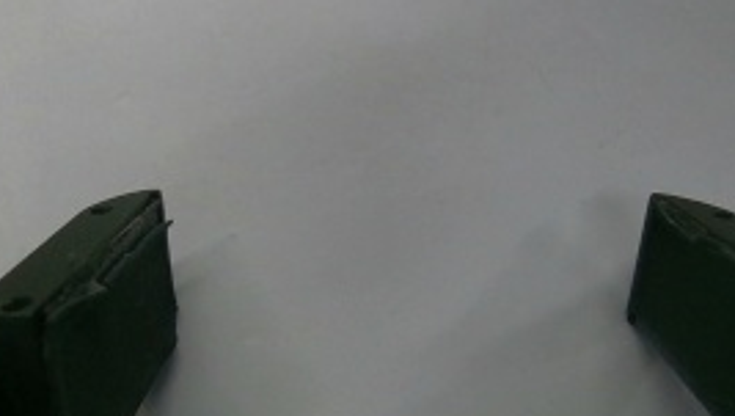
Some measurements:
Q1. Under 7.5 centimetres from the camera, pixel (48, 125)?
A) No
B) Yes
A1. A)

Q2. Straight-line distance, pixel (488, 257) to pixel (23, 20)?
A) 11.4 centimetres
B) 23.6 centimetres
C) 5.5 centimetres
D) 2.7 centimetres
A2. A)

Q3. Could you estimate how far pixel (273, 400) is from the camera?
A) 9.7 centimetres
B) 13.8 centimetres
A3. A)

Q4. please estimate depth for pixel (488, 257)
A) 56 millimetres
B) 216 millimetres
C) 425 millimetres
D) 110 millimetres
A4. D)

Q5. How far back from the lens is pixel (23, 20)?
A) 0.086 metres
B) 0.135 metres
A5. B)

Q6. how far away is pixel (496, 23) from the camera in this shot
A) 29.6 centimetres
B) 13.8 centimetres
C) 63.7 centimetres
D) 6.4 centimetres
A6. B)

